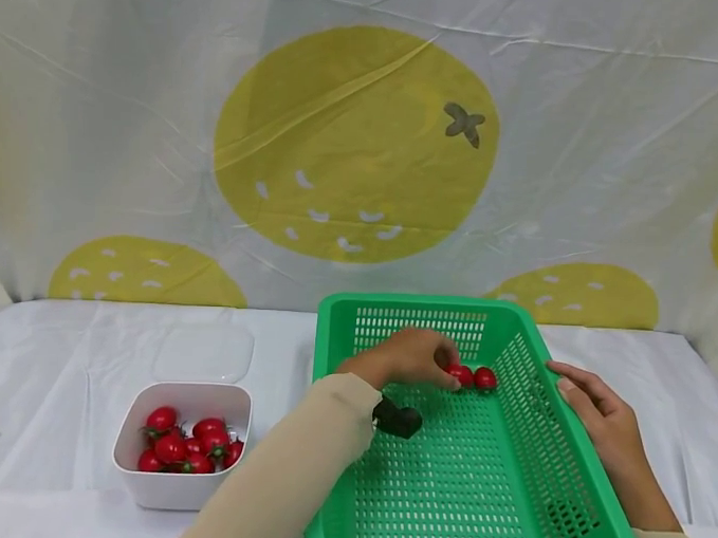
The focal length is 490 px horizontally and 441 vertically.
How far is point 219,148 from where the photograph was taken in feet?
1.828

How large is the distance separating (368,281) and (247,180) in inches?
9.05

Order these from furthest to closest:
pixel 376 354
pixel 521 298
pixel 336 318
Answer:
pixel 521 298 > pixel 336 318 > pixel 376 354

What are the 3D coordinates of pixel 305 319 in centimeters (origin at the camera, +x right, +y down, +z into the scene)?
(-8.0, 8.4, 73.4)

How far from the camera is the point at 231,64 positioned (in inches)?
19.64

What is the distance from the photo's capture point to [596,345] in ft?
2.404

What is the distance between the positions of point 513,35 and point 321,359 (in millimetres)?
420

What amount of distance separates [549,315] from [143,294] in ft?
1.985

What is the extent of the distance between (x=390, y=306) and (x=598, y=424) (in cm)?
25.7

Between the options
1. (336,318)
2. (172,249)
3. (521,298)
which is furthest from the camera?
(521,298)

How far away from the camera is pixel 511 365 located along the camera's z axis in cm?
61.5

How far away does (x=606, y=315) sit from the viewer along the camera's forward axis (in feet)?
2.459

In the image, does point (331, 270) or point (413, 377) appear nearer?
point (413, 377)

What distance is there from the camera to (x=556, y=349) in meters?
0.728

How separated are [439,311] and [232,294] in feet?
0.983

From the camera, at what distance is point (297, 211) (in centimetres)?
63.0

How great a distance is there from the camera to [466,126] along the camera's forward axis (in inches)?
21.80

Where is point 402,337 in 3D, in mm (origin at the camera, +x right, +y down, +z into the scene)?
(45, 80, 522)

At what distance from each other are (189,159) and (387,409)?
0.378 m

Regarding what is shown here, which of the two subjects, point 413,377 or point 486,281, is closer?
point 413,377

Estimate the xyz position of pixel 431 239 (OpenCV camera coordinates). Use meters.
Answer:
(0.096, -0.043, 0.659)

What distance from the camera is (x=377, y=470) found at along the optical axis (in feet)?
1.787

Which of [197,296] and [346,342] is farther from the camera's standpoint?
[197,296]
